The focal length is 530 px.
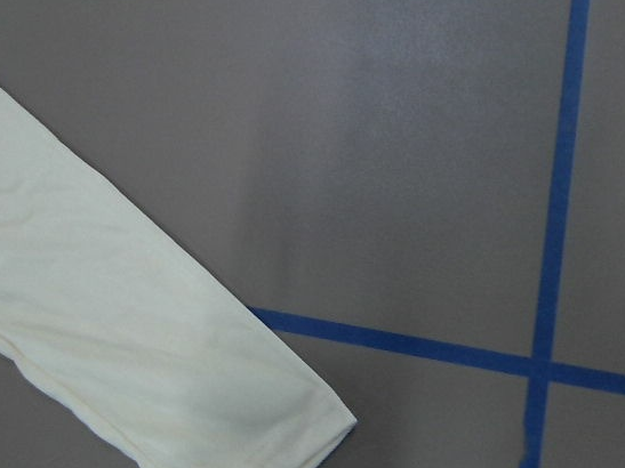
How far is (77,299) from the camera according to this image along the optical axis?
11.91 inches

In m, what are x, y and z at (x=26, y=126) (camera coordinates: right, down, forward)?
(-0.176, -0.066, 0.320)

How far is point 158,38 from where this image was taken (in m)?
0.320

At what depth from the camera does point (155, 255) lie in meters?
0.300

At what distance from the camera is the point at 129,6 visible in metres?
0.325

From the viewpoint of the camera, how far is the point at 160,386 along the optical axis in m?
0.291

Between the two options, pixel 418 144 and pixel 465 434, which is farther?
pixel 418 144

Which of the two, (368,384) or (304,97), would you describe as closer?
(368,384)

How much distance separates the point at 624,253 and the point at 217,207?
219 millimetres

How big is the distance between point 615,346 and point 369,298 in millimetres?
126

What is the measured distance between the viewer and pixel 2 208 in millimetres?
314

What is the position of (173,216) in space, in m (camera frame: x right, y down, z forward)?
(-0.081, -0.010, 0.305)

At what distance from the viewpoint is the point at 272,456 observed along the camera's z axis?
278 millimetres

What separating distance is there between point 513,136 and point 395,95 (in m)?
0.068

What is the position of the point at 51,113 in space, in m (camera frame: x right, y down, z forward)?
(-0.161, -0.075, 0.322)

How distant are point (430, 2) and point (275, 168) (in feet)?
0.434

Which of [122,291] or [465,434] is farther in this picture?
[122,291]

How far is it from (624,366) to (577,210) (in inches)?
3.24

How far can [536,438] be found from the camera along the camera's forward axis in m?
0.270

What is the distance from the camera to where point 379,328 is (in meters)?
0.285

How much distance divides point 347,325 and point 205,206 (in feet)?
0.347
